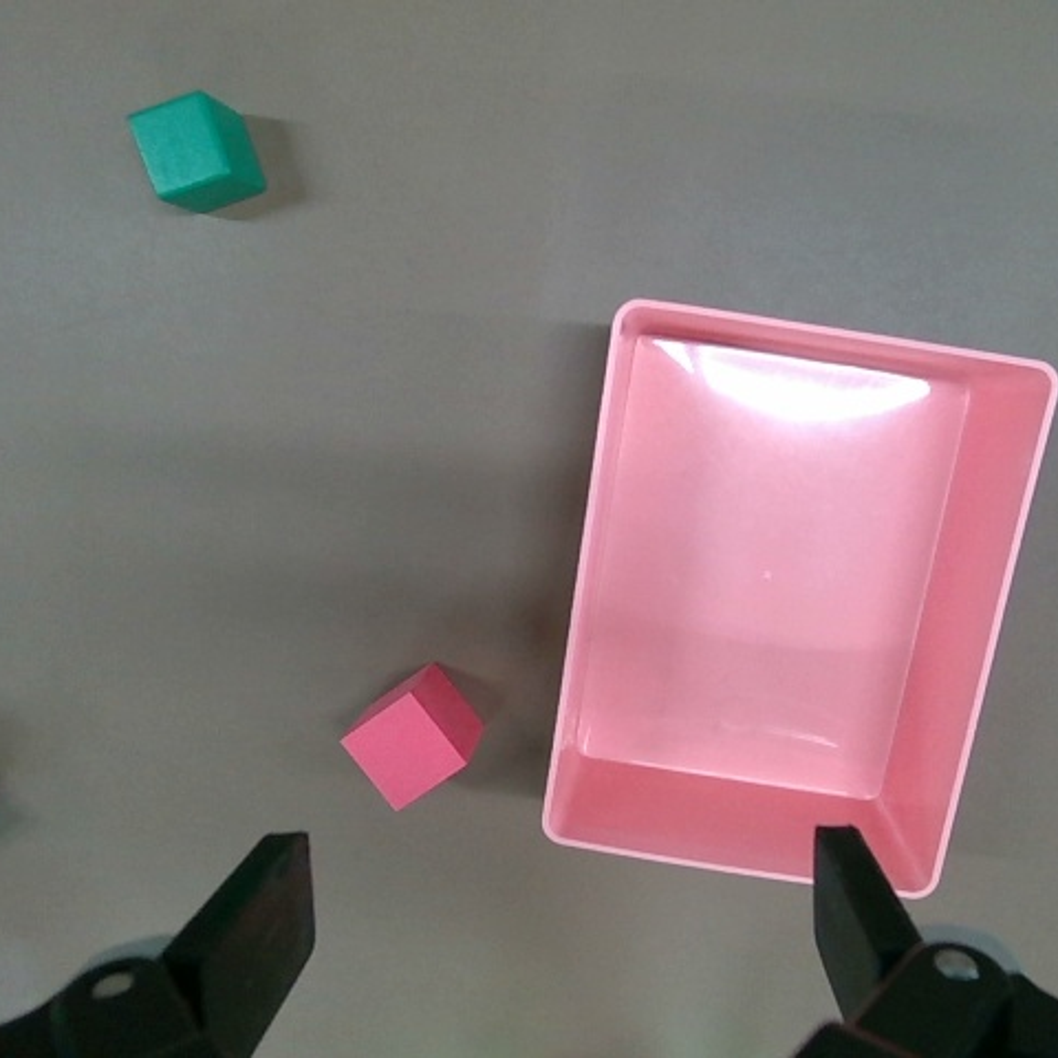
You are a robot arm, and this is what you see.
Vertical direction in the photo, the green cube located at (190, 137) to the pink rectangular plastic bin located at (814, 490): down.
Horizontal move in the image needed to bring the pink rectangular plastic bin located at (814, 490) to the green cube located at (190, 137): left.
